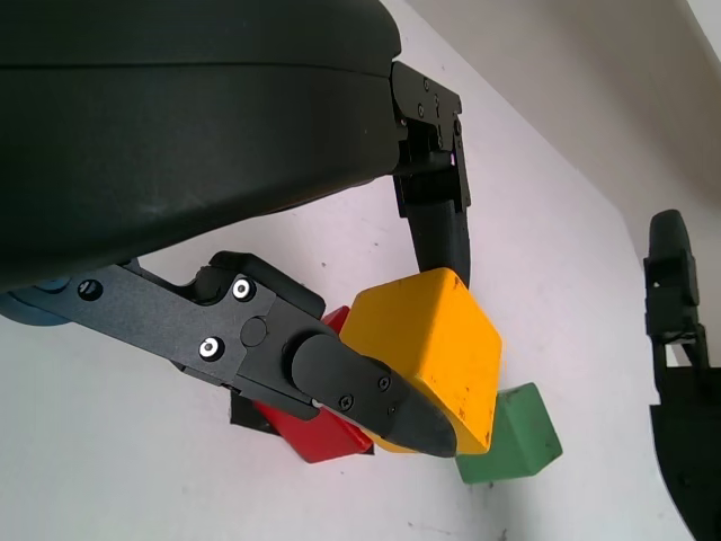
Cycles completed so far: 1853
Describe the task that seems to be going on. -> A robot seems to be picking up or stacking coloured blocks.
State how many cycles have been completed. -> 1853 cycles
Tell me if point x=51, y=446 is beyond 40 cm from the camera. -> no
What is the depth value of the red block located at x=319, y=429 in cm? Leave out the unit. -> 18.1
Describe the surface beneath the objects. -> The objects are on a plain white surface with a few small marks.
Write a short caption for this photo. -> Robot gripper holding a yellow block
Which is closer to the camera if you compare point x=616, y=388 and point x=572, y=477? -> point x=572, y=477
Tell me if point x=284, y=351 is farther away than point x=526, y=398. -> no
